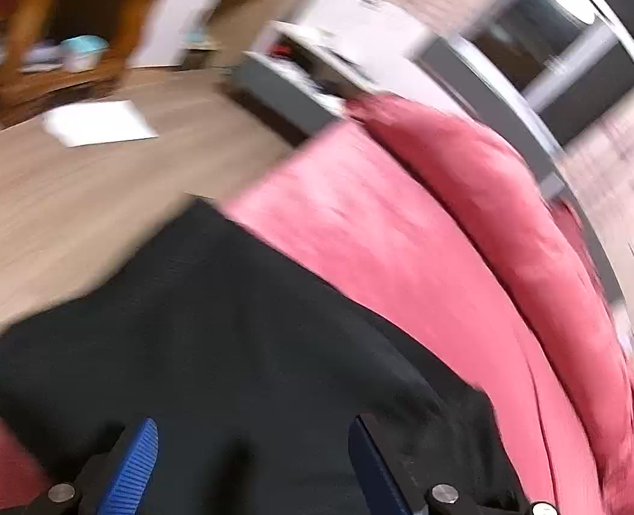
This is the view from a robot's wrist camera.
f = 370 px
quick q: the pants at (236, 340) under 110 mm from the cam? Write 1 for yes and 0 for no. 0
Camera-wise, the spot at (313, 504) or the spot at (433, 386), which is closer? spot at (313, 504)
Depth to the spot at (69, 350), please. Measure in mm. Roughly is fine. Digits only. 126
